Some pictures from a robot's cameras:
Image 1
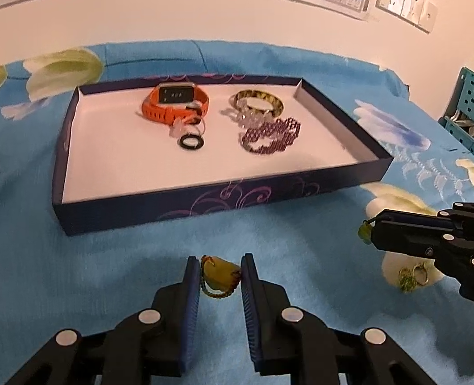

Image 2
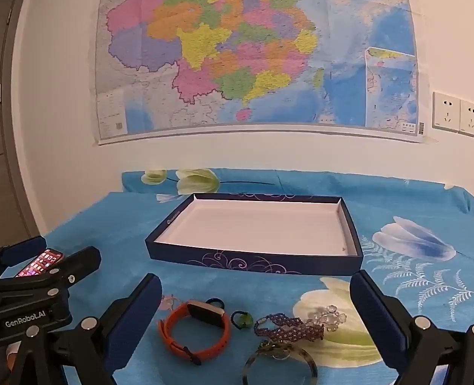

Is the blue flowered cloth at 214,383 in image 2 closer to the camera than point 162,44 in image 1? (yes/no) yes
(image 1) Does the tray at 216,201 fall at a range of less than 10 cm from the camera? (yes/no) no
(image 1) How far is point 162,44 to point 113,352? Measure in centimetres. 40.2
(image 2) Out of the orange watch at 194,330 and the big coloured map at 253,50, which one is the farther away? big coloured map
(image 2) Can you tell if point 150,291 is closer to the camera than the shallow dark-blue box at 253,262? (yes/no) yes
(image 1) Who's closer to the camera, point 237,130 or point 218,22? point 237,130
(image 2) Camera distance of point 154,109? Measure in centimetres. 57.2
